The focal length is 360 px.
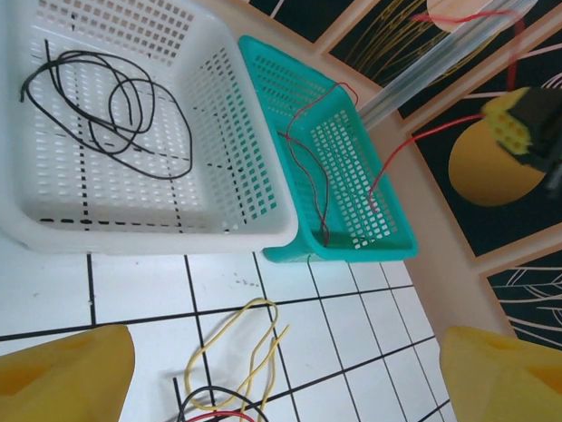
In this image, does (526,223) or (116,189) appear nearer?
(116,189)

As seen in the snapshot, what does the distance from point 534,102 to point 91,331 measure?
15.55 inches

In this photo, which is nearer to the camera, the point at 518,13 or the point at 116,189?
the point at 116,189

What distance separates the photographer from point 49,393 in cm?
6.1

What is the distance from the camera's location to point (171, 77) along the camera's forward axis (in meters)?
0.51

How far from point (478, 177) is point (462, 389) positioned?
73.3 centimetres

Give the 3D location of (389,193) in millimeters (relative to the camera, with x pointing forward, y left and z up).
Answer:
(591, -178, 28)

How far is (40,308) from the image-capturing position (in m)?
0.28

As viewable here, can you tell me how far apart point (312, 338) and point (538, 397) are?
42.1 centimetres

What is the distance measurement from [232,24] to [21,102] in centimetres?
35.9

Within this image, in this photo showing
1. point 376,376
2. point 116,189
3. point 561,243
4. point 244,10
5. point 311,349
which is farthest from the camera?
point 561,243

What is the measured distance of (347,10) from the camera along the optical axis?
2.046 feet

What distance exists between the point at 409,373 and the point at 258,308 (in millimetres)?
301

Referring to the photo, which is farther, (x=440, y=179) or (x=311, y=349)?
(x=440, y=179)

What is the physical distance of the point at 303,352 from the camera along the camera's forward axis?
0.44m

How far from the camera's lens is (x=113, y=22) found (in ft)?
1.44

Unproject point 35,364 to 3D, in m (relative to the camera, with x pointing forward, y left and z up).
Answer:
(0.071, 0.049, -0.031)

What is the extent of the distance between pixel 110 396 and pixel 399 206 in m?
0.55

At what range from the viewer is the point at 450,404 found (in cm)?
59.8

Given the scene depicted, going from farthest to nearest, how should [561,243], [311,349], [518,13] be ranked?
1. [518,13]
2. [561,243]
3. [311,349]

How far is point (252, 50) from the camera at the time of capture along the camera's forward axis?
1.728 ft

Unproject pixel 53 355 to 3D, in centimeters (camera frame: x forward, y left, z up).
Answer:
(7.3, 4.7, -3.0)

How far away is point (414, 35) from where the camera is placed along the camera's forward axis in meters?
0.72
